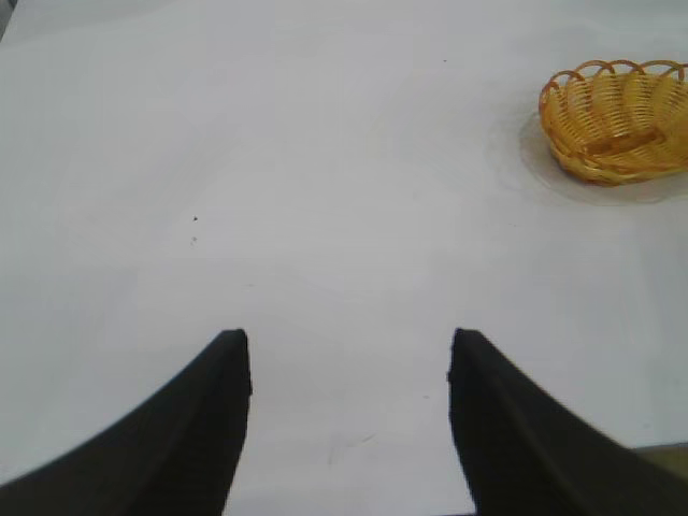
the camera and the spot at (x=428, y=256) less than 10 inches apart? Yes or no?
no
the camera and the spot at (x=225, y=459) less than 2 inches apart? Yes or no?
no
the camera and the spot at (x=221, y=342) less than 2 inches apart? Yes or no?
no
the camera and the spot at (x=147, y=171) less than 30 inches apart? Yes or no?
yes
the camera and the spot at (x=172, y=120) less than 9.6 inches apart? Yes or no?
no
